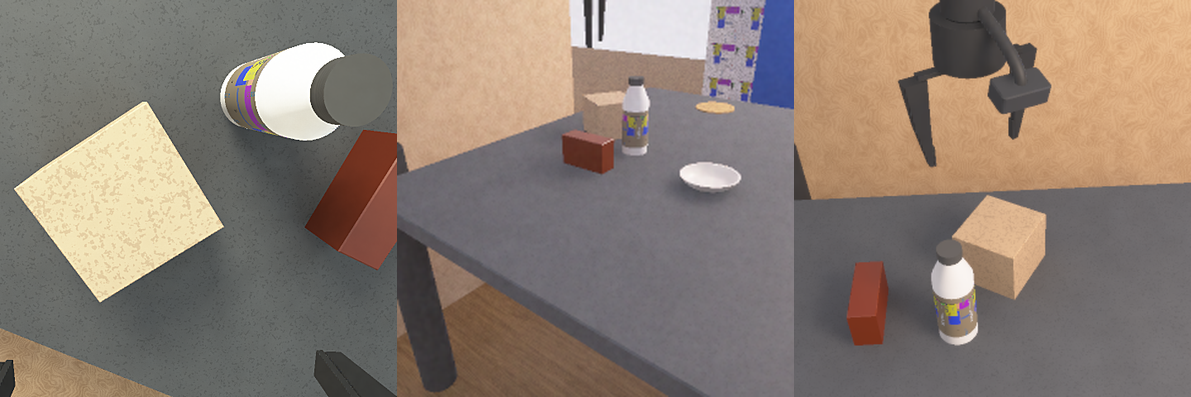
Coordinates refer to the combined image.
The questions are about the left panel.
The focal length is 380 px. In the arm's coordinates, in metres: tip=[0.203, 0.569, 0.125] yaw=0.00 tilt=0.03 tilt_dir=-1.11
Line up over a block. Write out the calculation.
Block: pixel (370, 198)
Where the gripper would land: (150, 248)
Offset right in the image ≈ 0.158 m
Offset up in the image ≈ 0.024 m
Image right, in the arm's axes = (cos(yaw), sin(yaw)) = (cos(0.00), sin(0.00)) = (1.000, 0.000)
Image up, in the arm's axes = (-sin(yaw), cos(yaw)) = (0.000, 1.000)
Move = offset right × image right + offset up × image up = 0.158 × (1.000, 0.000) + 0.024 × (0.000, 1.000) = (0.158, 0.024) m
Target = tip + move = (0.203, 0.569) + (0.158, 0.024) = (0.361, 0.593) m
Length of the move = √(0.158² + 0.024²) = 0.160 m
Lined up before the move (within 0.02 m)? 0.160 ≥ 0.02, so no
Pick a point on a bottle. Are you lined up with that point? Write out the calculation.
Bottle: pixel (306, 92)
Where the gripper would land: (150, 248)
Offset right in the image ≈ 0.072 m
Offset up in the image ≈ 0.095 m
Image right, in the arm's axes = (cos(yaw), sin(yaw)) = (cos(0.00), sin(0.00)) = (1.000, 0.000)
Image up, in the arm's axes = (-sin(yaw), cos(yaw)) = (0.000, 1.000)
Move = offset right × image right + offset up × image up = 0.072 × (1.000, 0.000) + 0.095 × (0.000, 1.000) = (0.072, 0.095) m
Target = tip + move = (0.203, 0.569) + (0.072, 0.095) = (0.275, 0.664) m
Length of the move = √(0.072² + 0.095²) = 0.119 m
Lined up (within 0.02 m)? 0.119 ≥ 0.02, so no
